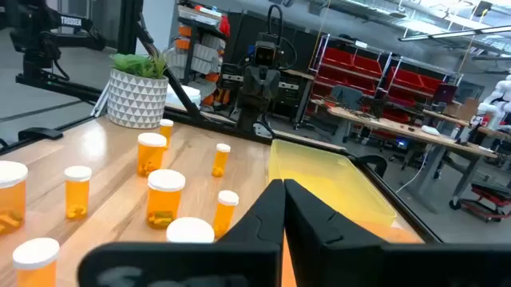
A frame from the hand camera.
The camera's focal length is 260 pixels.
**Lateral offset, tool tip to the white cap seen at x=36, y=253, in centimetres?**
My estimate is 17.3 centimetres to the left.

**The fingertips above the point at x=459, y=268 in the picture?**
Yes.

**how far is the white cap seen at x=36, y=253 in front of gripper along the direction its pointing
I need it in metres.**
Close to 0.053 metres.

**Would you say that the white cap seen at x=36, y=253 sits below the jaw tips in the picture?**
Yes.

